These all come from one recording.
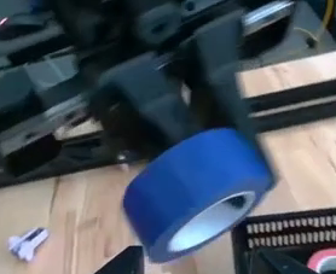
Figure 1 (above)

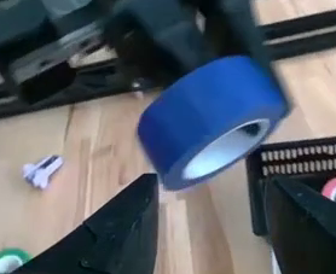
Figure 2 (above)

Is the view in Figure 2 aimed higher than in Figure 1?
no
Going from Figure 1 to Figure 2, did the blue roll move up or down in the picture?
up
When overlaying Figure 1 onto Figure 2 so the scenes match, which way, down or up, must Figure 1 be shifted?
up
